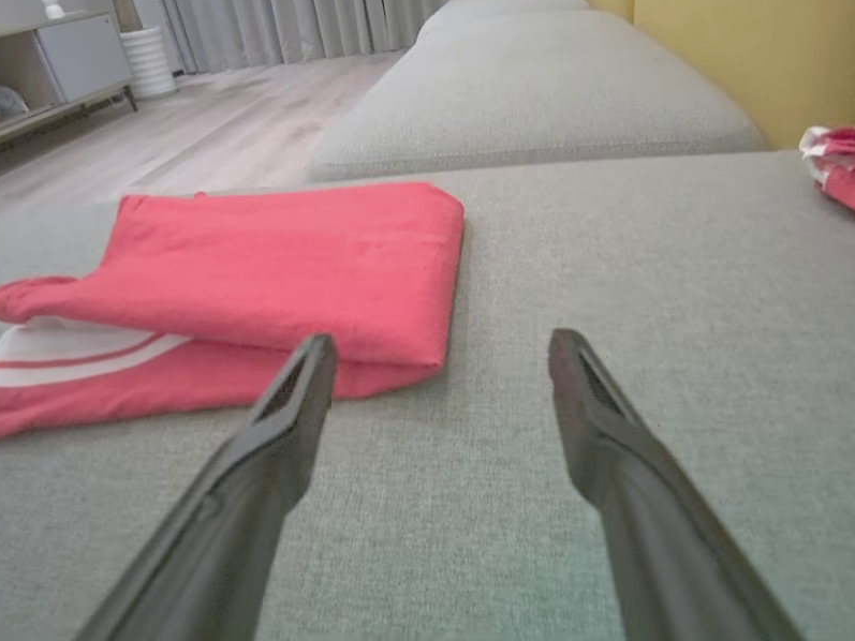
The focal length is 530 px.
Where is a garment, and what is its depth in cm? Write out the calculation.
Pixel: (232, 276)
Edge pixels: (9, 323), (455, 273)
Apparent size = √((455 - 9)² + (323 - 273)²) = 449 px
True size ≈ 20.5 cm
Depth = focal length · true size / apparent size = 530 · 20.5 / 449 = 24.2 cm
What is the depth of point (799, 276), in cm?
24.9
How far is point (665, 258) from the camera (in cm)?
27.1
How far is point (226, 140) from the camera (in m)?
2.027
